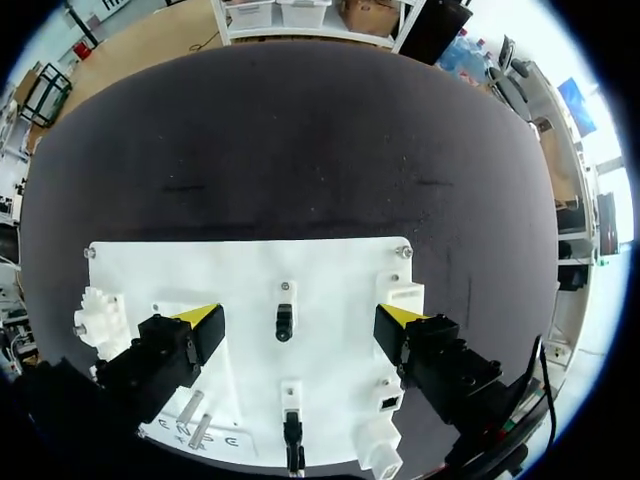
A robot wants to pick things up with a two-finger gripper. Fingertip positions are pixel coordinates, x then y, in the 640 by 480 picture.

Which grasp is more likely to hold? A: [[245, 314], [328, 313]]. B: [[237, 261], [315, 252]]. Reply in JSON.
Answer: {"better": "A", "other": "misses"}

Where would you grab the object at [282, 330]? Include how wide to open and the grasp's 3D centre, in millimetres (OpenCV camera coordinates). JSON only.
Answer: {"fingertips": [[261, 311], [311, 314]], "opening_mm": 32, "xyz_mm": [-14, 51, 128]}

